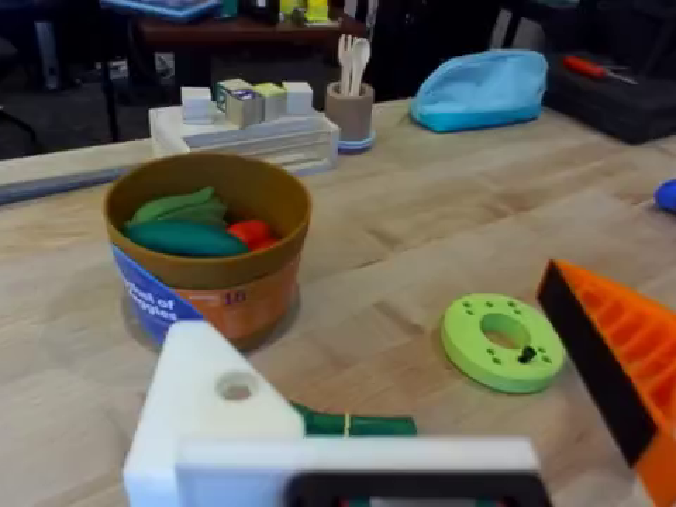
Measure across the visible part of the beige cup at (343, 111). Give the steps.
True size ≈ 5.5 cm
Edge pixels: (326, 111), (371, 113)
Apparent size = √((371 − 326)² + (113 − 111)²) = 45 px
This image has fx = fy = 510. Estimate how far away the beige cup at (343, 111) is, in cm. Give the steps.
Depth = focal length × true size / apparent size = 510 × 5.5 / 45 = 62.3 cm
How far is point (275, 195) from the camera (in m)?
0.398
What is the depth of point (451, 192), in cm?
58.5
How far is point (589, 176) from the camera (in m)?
0.651
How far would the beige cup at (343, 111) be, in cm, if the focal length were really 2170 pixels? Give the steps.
Depth = focal length × true size / apparent size = 2170 × 5.5 / 45 = 265.2 cm
